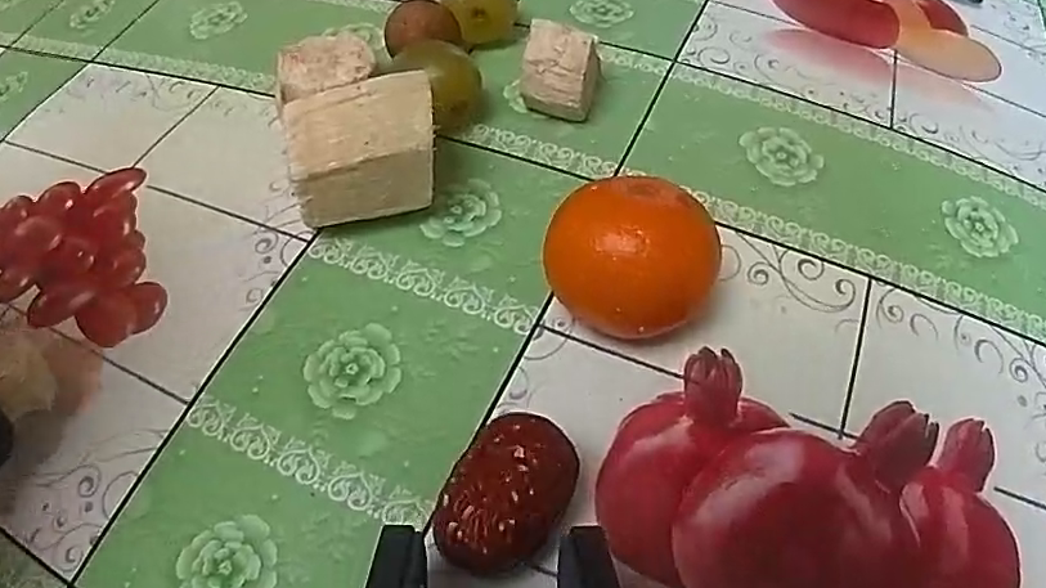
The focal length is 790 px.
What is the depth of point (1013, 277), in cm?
16.8
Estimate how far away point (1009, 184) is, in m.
0.188
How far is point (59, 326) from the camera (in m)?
0.174
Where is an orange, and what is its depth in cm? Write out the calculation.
Location: (628, 245)
Edge pixels: (553, 216), (708, 294)
Size in pixels = sqrt((708 - 553)^2 + (294 - 216)^2) = 174 px
Physical size ≈ 3.4 cm
Depth = focal length * physical size / size in pixels = 790 * 3.4 / 174 = 15.4 cm
